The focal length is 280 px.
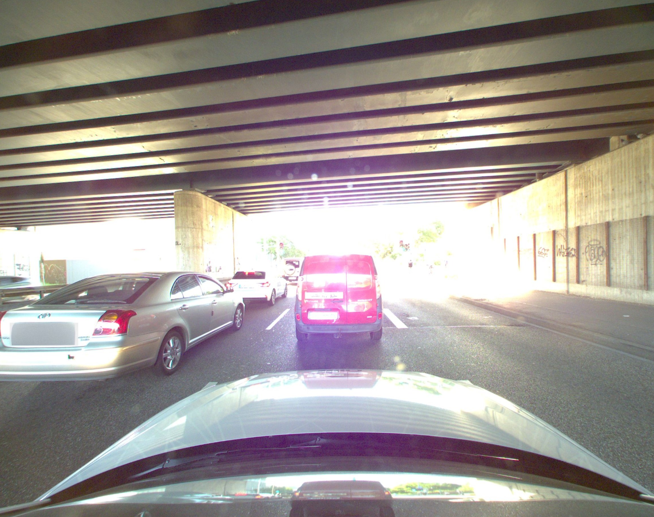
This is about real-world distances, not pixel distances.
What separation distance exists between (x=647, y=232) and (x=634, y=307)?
7.23ft

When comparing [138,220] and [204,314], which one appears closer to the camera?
[204,314]

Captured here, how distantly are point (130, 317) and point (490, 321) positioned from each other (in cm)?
754

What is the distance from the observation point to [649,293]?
724 cm

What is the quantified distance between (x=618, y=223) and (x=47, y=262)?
41.6m

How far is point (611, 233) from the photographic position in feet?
27.3

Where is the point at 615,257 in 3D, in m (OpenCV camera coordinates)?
(8.83, -0.03, 8.16)

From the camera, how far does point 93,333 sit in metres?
3.13

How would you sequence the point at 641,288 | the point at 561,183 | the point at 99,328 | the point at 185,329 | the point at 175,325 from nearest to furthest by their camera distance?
1. the point at 99,328
2. the point at 175,325
3. the point at 185,329
4. the point at 641,288
5. the point at 561,183

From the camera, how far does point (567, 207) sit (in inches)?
393

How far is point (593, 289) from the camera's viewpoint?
8899 mm

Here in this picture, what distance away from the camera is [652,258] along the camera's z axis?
7166 mm

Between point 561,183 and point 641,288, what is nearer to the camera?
point 641,288

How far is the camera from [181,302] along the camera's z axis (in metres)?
4.27

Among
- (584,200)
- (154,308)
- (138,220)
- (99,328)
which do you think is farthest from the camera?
(138,220)

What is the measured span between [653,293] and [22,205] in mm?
28362

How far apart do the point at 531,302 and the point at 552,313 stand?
174 centimetres

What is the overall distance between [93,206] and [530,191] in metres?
23.3

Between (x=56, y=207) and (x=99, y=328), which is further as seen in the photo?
(x=56, y=207)

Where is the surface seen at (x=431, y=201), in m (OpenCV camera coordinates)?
(6.93, -3.67, 18.06)

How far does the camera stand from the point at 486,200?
17460 mm

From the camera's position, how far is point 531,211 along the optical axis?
38.8ft

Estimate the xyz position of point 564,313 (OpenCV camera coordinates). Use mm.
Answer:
(5965, 1377, 6714)
